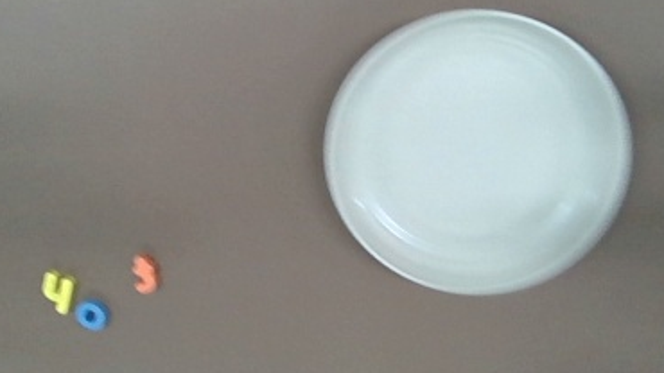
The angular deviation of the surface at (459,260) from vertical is 70 degrees.
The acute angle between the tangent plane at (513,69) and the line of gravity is 78 degrees.
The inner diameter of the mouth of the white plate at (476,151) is 190 mm.
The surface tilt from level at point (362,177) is 23 degrees.
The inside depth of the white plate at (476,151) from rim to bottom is 16 mm.
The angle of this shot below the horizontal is 71 degrees.
